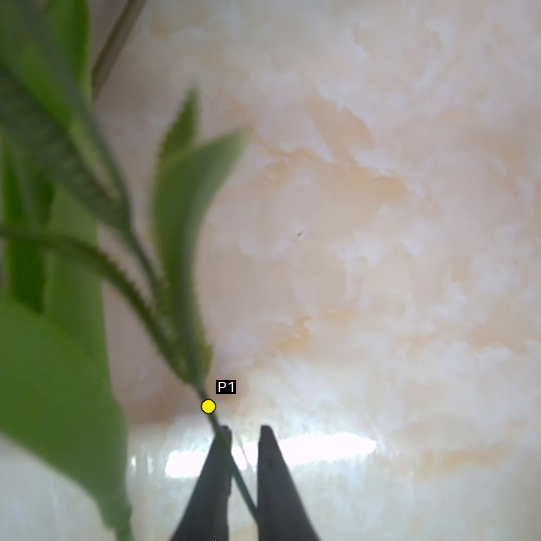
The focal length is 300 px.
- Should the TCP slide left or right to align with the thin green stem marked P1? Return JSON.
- {"result": "left"}
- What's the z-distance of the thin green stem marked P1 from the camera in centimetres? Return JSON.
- {"result_cm": 10.9}
